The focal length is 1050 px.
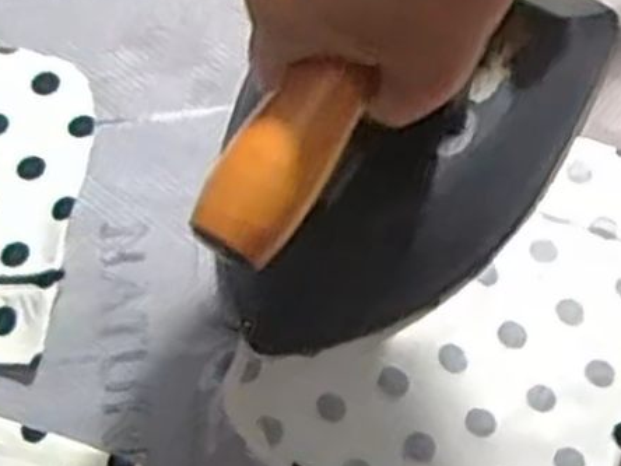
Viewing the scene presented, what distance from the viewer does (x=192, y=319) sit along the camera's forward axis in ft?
1.415

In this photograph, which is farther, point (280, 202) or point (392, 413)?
point (392, 413)

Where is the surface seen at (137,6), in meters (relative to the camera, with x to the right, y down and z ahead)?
(-0.074, -0.098, 0.471)

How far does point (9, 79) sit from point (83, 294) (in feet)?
0.337

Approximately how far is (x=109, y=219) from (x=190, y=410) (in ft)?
0.287

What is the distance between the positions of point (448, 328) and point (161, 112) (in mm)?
155

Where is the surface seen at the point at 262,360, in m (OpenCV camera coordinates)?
(-0.019, 0.051, 0.421)

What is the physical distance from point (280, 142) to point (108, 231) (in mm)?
139

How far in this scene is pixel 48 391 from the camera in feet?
1.398

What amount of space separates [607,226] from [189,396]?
183 millimetres

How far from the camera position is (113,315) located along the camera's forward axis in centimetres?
43.4

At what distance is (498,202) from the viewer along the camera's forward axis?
1.333 feet

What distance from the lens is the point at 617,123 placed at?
43.5 cm

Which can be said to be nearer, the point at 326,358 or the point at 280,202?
the point at 280,202

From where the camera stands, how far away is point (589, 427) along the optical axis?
0.398 meters

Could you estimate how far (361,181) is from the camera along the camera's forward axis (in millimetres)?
405

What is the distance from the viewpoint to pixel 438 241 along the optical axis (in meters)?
0.407

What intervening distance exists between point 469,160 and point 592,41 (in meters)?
0.074

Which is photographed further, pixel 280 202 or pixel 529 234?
pixel 529 234

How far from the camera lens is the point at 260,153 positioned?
1.083 ft

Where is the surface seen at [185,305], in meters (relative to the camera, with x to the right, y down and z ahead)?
(-0.050, 0.030, 0.433)
